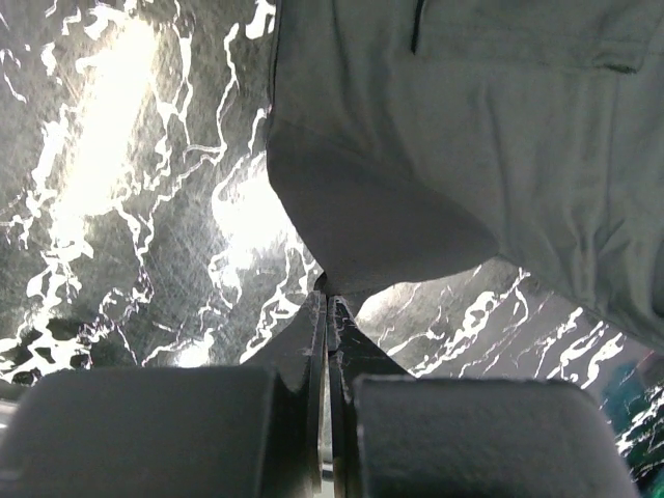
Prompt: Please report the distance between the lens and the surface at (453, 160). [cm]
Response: 26.9 centimeters.

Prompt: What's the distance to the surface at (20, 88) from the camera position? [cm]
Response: 20.2 centimeters.

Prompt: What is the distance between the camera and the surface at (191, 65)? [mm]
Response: 213 millimeters.

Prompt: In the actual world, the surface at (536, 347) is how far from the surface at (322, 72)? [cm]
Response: 30.7 centimeters.

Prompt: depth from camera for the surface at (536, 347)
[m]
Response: 0.372 meters.

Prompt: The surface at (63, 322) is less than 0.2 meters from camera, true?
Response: No.

